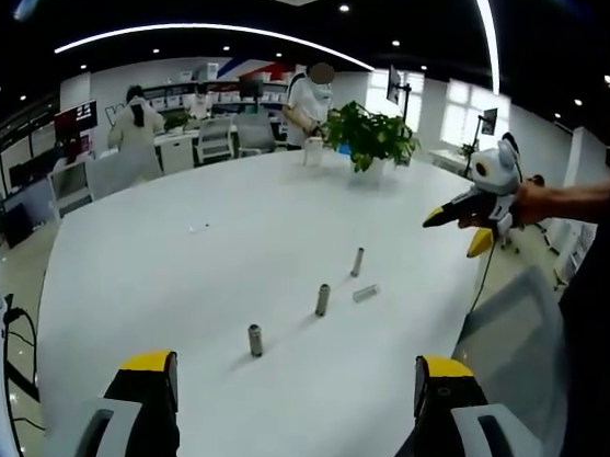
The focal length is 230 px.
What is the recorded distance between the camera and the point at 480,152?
0.268 m

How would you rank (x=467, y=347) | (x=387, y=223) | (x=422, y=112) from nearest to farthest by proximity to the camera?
1. (x=467, y=347)
2. (x=387, y=223)
3. (x=422, y=112)

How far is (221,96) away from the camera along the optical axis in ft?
16.121

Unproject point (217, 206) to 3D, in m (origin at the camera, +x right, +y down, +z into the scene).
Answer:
(-0.259, -0.069, 0.652)

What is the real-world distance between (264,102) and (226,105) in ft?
3.219

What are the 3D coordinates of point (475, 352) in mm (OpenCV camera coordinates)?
(302, 206, 279)

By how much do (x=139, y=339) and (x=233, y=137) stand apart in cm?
319.1

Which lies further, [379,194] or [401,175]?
[401,175]

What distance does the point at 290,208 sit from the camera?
0.661 m

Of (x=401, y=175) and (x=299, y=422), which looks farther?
(x=401, y=175)

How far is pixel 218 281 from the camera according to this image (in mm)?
383

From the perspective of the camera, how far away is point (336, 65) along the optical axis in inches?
222.21

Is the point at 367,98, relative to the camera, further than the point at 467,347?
Yes

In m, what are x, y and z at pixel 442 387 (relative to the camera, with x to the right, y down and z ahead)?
(0.056, 0.061, 0.063)

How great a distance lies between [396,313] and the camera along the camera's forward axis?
13.51 inches

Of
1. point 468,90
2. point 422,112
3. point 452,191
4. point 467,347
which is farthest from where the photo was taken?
point 422,112

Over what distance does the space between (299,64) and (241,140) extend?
5.482 metres

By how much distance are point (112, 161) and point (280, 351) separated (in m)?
1.260

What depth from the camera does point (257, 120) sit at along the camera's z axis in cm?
233.8

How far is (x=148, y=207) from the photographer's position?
63.8cm

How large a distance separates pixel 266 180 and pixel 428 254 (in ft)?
2.100

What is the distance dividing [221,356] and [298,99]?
5.324 feet

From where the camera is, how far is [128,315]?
0.931ft
